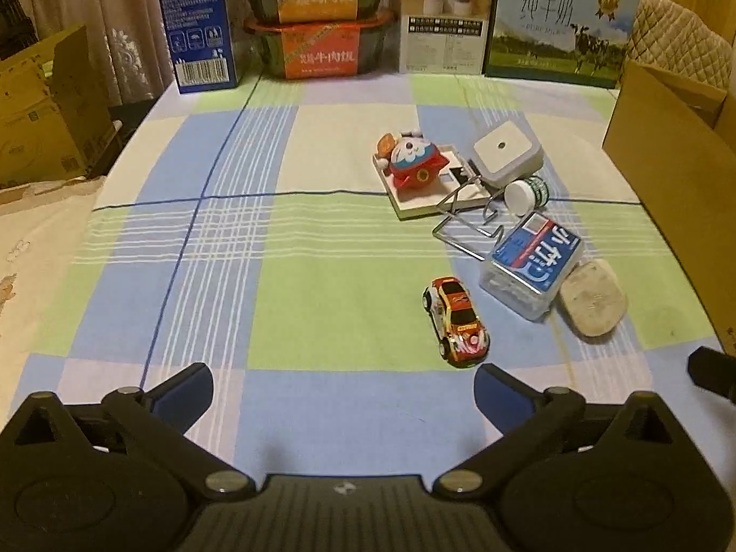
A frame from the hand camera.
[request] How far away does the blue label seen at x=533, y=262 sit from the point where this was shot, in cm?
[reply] 26.1
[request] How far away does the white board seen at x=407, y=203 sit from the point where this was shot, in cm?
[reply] 34.2
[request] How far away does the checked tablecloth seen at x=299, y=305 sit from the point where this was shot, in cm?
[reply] 28.0
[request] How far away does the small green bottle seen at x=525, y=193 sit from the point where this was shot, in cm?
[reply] 32.1
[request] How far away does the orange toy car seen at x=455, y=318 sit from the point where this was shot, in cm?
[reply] 24.6
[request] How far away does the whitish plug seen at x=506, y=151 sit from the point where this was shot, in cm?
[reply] 33.4
